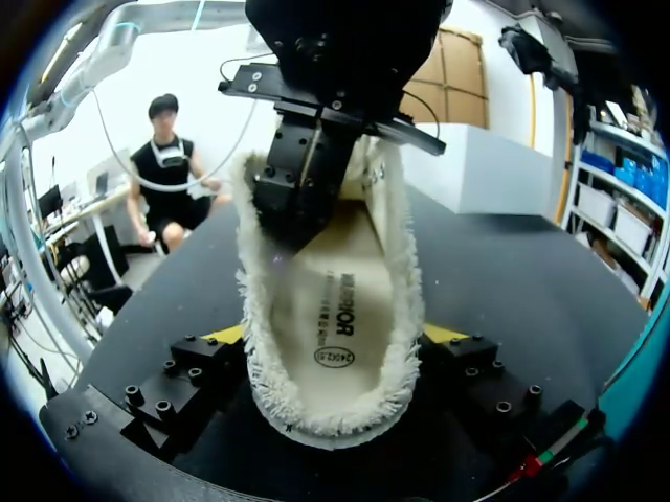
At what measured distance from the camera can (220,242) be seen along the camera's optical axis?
0.237m

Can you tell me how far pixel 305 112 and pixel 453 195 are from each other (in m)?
0.296

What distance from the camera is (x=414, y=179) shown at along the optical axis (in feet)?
1.453

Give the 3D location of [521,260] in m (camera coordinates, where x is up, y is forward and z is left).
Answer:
(-0.015, 0.187, -0.211)

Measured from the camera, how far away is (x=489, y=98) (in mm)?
1060

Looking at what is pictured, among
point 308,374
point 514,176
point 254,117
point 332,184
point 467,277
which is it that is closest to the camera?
point 308,374

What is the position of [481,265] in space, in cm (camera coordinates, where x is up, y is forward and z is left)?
(-1.7, 18.6, -14.4)

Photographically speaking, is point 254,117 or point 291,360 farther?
point 254,117

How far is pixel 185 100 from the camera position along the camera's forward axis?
1.073 metres

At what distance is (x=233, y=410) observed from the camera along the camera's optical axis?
0.259 ft

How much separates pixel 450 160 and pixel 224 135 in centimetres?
149.3

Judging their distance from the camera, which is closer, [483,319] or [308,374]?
[308,374]

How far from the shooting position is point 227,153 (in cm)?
132.0

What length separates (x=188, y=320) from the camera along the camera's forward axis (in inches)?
5.07

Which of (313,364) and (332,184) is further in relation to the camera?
(332,184)

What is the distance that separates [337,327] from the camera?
10.3 cm

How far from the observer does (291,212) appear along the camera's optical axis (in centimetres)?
11.4

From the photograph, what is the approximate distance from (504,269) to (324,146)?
20.2cm

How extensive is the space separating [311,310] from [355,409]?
0.057 meters

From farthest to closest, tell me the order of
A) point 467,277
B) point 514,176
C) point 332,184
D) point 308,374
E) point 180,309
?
point 514,176
point 467,277
point 180,309
point 332,184
point 308,374

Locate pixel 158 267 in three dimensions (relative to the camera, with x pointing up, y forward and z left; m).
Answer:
(-0.021, 0.187, 0.195)

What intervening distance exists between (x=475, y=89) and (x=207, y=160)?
2.001 m

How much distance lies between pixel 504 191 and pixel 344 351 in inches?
15.11
